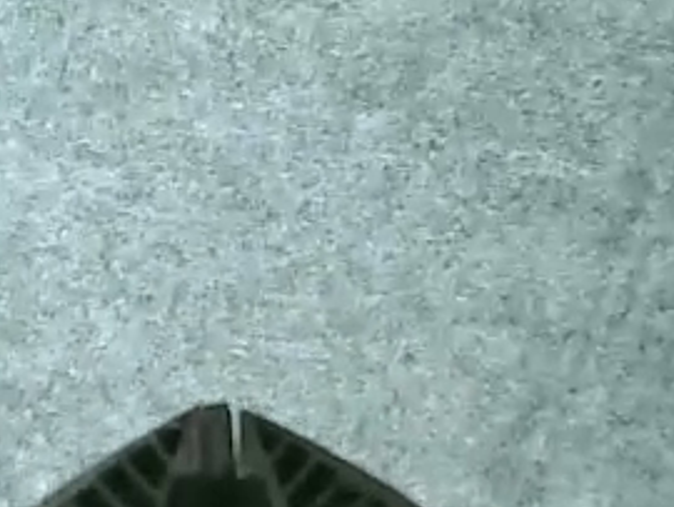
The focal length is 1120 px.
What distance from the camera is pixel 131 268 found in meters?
0.27

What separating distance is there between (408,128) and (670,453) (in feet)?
0.29

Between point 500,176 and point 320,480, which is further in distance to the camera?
point 500,176

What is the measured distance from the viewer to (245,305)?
10.29 inches

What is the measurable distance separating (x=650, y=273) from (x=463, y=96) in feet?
0.18

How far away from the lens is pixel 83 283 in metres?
0.27

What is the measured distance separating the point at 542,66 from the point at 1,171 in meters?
0.14

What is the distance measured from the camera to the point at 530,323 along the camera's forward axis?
0.794 feet

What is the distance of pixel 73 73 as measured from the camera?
0.922 ft

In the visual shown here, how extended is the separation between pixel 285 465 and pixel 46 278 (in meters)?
0.17

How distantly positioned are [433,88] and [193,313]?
7.6 centimetres

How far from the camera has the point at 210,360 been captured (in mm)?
262

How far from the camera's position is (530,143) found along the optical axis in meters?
0.25

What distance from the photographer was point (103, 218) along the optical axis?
0.27m

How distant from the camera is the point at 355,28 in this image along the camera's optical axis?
261mm

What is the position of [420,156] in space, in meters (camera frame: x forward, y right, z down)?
(0.253, 0.019, -0.022)

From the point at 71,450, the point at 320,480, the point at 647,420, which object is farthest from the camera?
the point at 71,450

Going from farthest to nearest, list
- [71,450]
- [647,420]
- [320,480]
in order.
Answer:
[71,450], [647,420], [320,480]

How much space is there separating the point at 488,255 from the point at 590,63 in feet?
0.15

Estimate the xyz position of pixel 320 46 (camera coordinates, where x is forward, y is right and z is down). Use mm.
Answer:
(263, -4, -48)

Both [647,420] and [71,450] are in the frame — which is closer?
[647,420]

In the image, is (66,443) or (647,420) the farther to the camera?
(66,443)

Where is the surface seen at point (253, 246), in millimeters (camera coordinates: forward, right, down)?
(262, -20, -2)
